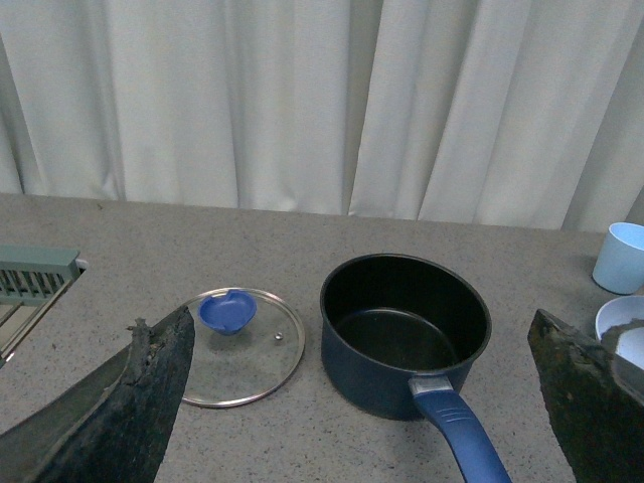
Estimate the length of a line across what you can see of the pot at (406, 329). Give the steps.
Physical span ≈ 13.6 cm
Opposite edges: (332, 381), (471, 364)
Span in the image = sqrt((471 - 332)^2 + (381 - 364)^2) = 140 px
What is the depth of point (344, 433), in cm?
37.3
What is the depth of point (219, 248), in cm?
61.5
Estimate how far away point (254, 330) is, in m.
0.475
